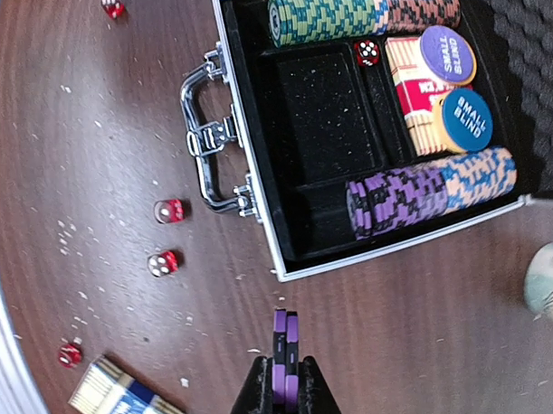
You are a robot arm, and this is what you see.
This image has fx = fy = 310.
**Question:** Let me know how far beyond the purple chips located at <284, 337> the spot at <347, 4> sits along the viewing direction. Give it in inches. A rough figure will do. Number only.
**Answer:** 4

**Question:** If you stretched a string from the purple chips located at <284, 337> straight to the spot at <57, 32>, how long would it be? Give it in inches. A rough figure will do. Number only.
**Answer:** 13

**Question:** The spot at <124, 317> is how far from the camera? Give it in inches. A rough figure will do. Number only.
**Answer:** 9

